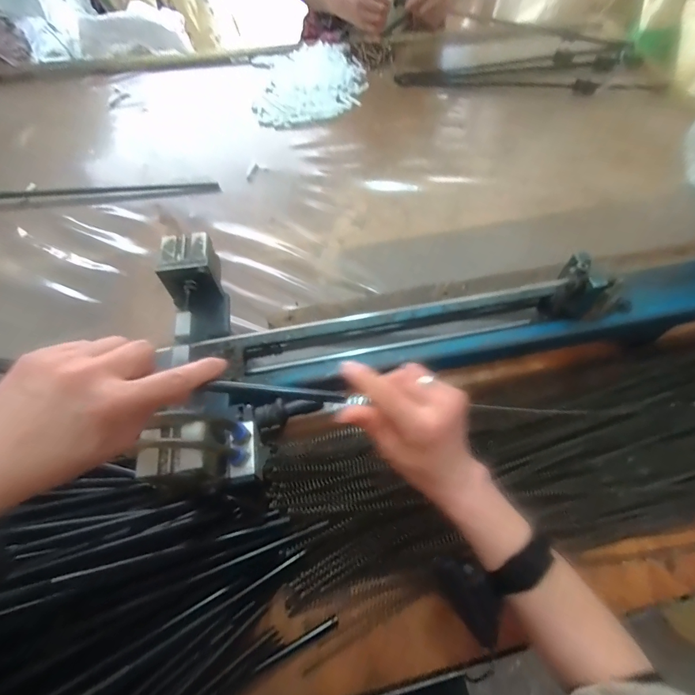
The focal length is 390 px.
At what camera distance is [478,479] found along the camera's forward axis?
0.32 meters

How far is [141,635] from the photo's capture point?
13.60 inches

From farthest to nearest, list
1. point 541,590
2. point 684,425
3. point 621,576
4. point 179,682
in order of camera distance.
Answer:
1. point 684,425
2. point 621,576
3. point 179,682
4. point 541,590

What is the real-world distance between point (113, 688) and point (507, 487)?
395 millimetres

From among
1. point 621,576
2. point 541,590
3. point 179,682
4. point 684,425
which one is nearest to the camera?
point 541,590

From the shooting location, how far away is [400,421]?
0.29m

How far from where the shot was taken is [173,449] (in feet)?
1.07

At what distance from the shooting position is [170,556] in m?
0.37

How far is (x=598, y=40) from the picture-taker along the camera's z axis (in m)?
0.88

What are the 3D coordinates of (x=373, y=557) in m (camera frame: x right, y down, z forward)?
(0.030, 0.226, 0.408)

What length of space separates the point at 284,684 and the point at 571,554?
12.42 inches

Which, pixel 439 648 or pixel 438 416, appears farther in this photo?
pixel 439 648

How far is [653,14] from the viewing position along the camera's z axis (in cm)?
131.3

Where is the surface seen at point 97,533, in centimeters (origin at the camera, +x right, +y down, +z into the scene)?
(-21.9, 16.6, 35.8)

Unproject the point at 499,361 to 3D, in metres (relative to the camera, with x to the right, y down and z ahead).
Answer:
(0.201, 0.019, 0.487)

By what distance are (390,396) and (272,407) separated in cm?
14.7

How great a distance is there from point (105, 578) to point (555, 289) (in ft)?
1.75

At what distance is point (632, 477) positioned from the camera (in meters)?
0.42

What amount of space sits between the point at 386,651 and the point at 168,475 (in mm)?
281

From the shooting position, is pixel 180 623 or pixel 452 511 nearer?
pixel 452 511

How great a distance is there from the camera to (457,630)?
37.8cm

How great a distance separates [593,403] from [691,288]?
7.37 inches
